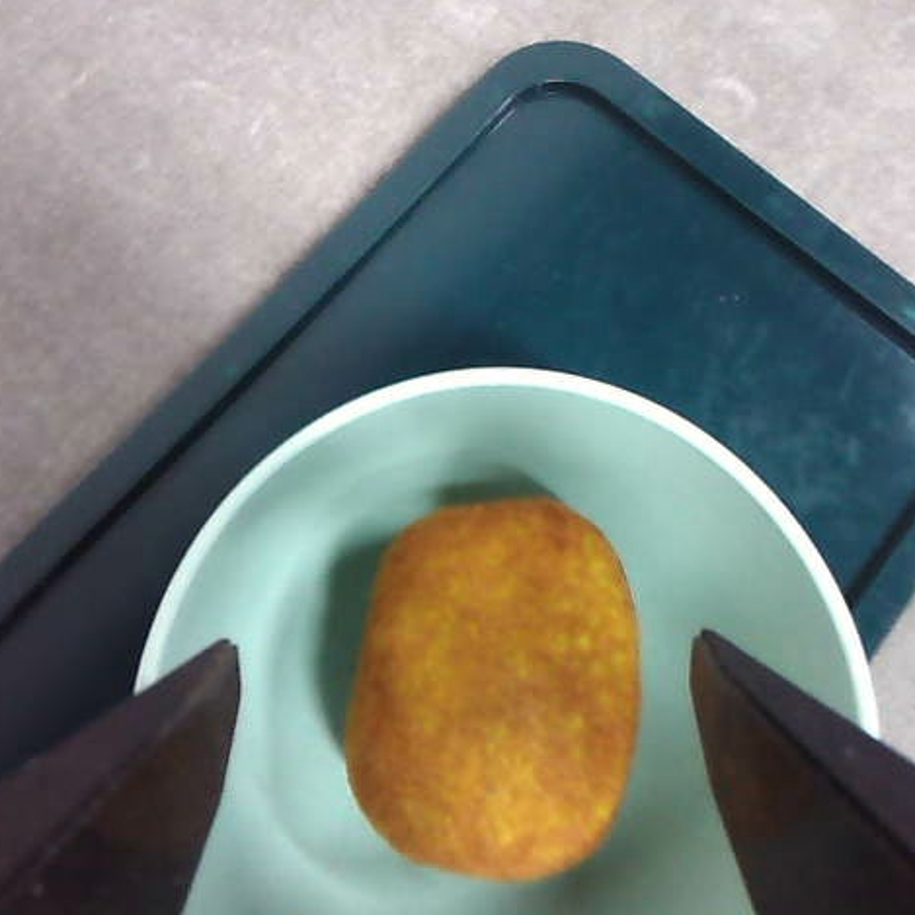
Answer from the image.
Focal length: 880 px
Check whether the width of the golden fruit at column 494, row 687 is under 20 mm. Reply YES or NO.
NO

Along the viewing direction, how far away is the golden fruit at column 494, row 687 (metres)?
0.155

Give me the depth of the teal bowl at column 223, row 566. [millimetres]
154

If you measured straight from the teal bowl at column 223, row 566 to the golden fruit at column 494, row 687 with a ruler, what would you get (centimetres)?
5.2

